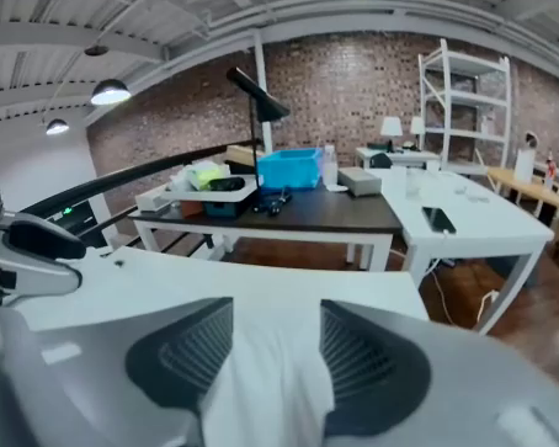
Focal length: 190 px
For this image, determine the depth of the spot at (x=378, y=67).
The spot at (x=378, y=67) sits about 1.757 m away.
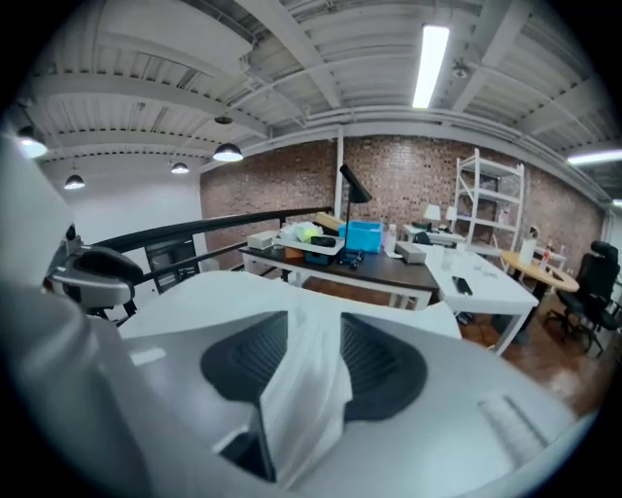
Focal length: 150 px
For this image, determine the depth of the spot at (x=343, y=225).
The spot at (x=343, y=225) sits about 1.080 m away.
